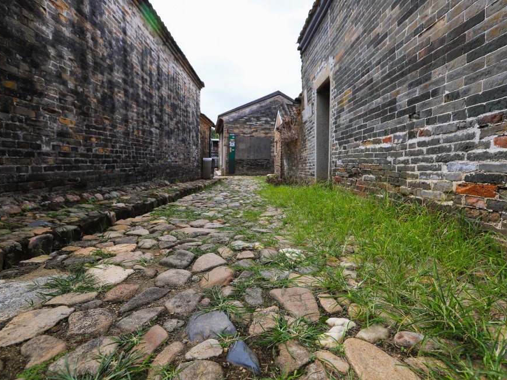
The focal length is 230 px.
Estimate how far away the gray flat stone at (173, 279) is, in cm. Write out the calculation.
Edges: (156, 277), (189, 278)
True size ≈ 22.2 cm
Size in the image = sqrt((189 - 156)^2 + (278 - 277)^2) = 33 px
Depth = focal length * true size / size in the image = 230 * 22.2 / 33 = 154.7 cm
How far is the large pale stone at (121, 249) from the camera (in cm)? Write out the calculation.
Edges: (102, 252), (137, 245)
True size ≈ 31.3 cm
Size in the image = sqrt((137 - 102)^2 + (252 - 245)^2) = 36 px
Depth = focal length * true size / size in the image = 230 * 31.3 / 36 = 200.0 cm
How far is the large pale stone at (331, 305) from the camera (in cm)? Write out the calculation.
Edges: (320, 293), (336, 313)
True size ≈ 13.4 cm
Size in the image = sqrt((336 - 320)^2 + (313 - 293)^2) = 26 px
Depth = focal length * true size / size in the image = 230 * 13.4 / 26 = 118.5 cm
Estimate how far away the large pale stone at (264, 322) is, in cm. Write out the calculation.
Edges: (249, 334), (278, 307)
True size ≈ 19.0 cm
Size in the image = sqrt((278 - 249)^2 + (334 - 307)^2) = 40 px
Depth = focal length * true size / size in the image = 230 * 19.0 / 40 = 109.2 cm
